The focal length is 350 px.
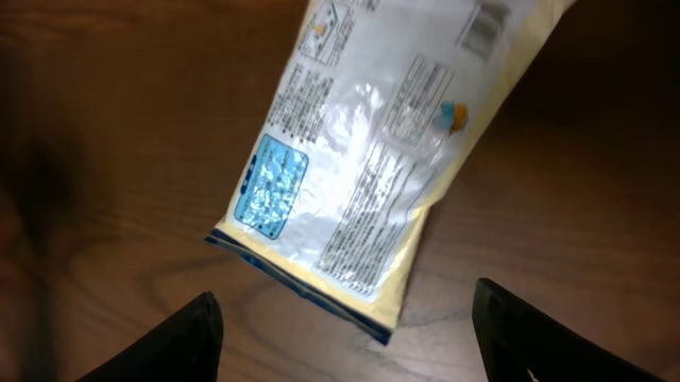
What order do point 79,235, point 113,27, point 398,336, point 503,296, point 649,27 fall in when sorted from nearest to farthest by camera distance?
point 503,296
point 649,27
point 398,336
point 113,27
point 79,235

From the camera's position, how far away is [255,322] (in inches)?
9.85

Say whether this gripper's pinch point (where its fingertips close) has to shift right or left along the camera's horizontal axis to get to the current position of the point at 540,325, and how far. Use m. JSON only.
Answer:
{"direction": "right", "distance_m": 0.040}

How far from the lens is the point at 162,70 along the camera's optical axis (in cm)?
27.4

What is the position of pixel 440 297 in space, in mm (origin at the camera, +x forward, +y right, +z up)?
(201, 60, -63)

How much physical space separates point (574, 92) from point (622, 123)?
2.6cm

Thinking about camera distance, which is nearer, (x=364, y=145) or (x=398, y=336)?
(x=364, y=145)

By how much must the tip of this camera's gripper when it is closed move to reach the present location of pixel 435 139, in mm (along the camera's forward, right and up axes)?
(74, 48, 59)

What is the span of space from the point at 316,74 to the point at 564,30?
128 millimetres

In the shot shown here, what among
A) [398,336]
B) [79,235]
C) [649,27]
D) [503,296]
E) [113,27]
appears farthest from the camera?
[79,235]

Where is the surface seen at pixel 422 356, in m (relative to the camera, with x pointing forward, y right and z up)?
(0.206, 0.051, -0.100)

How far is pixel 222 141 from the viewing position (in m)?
0.255

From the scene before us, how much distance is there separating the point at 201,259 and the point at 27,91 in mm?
266

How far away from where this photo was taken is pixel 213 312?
0.092 m

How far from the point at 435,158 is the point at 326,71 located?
0.071 meters

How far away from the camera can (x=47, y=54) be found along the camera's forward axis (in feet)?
1.076

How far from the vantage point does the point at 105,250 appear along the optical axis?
30.8 centimetres

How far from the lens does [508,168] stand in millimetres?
185

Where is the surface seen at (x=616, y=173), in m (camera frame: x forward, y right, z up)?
(0.167, 0.137, 0.008)

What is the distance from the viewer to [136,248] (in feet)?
0.960

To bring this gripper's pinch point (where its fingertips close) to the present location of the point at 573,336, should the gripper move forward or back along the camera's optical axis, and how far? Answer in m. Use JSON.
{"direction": "back", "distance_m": 0.031}

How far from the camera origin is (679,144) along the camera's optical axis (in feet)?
0.519

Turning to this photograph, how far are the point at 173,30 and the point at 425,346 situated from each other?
11.46 inches

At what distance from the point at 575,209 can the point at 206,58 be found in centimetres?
25.8

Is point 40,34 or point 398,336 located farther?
point 40,34

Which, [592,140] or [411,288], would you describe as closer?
[592,140]

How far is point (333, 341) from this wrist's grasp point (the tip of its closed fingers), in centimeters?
14.8
